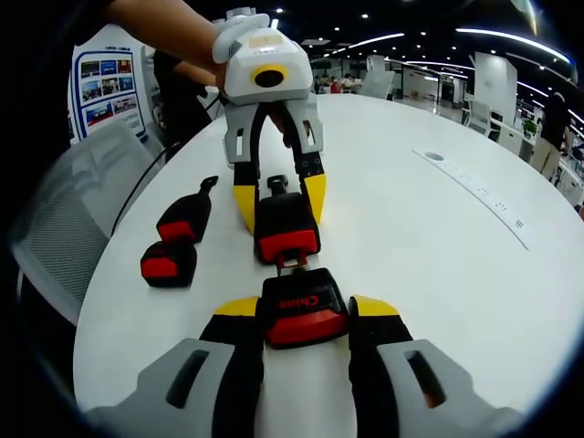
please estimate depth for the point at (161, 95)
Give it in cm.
84.5 centimetres
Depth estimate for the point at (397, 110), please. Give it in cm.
70.6 centimetres
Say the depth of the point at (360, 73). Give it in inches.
195.5 inches
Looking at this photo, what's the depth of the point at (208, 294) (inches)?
5.3 inches
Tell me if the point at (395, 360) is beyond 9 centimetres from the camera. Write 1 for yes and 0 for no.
0
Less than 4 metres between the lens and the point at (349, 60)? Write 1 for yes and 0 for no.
0
